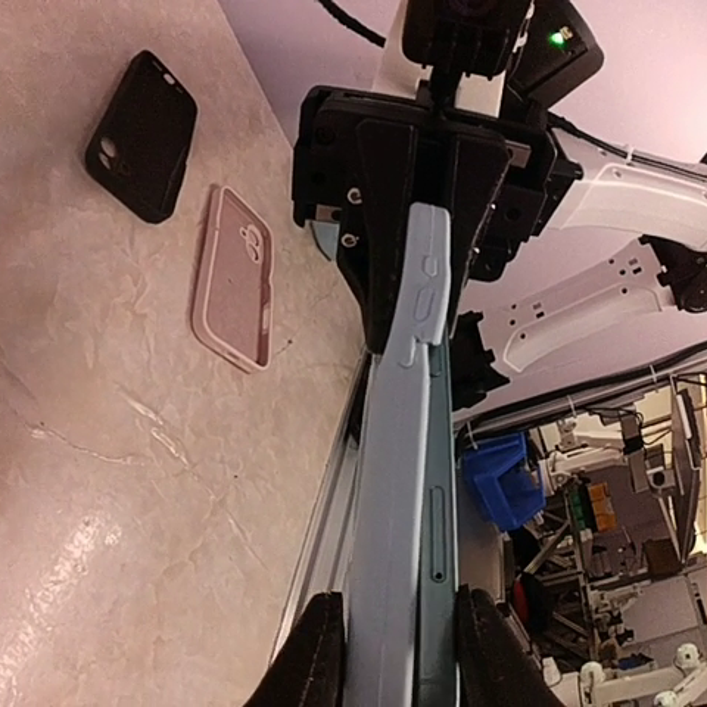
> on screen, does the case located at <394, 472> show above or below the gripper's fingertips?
above
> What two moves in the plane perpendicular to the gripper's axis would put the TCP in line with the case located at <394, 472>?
left by 0.1 cm, up by 2.5 cm
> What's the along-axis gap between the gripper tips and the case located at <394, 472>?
1.4 cm
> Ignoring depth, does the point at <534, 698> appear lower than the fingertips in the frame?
yes
